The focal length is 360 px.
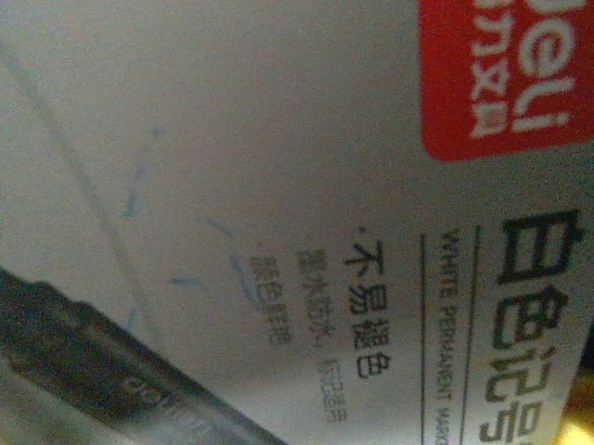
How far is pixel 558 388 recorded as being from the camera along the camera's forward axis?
0.177 ft
